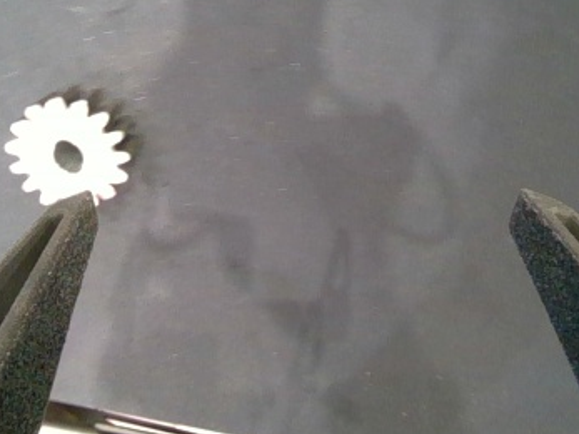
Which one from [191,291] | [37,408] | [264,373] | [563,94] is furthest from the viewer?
[264,373]

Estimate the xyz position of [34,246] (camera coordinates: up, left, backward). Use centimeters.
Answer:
(-0.6, 4.9, -10.1)

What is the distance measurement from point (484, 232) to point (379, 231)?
56 millimetres

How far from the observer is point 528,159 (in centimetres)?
27.5

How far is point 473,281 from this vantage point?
30.3 centimetres

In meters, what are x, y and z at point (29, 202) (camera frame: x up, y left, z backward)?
(0.007, 0.133, -0.268)

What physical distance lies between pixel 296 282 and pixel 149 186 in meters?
0.09

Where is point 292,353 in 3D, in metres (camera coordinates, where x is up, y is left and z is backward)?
(-0.080, -0.001, -0.316)

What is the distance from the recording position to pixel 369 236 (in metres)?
0.29

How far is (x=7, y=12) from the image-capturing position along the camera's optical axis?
23.2cm

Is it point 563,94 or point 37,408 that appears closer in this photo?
point 37,408

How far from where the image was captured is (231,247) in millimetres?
286

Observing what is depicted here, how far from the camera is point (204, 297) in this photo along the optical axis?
298mm

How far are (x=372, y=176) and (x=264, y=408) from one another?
161mm

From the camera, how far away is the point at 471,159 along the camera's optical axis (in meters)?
0.27

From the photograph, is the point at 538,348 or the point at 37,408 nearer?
the point at 37,408

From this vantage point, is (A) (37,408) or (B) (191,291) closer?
(A) (37,408)

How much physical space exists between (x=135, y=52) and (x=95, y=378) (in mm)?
193

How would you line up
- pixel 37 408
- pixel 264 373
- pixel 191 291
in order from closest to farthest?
pixel 37 408 < pixel 191 291 < pixel 264 373

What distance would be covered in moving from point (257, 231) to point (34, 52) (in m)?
0.14

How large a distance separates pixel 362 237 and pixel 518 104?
0.10 metres

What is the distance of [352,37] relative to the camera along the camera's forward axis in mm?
247

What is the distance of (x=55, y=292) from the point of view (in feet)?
0.32
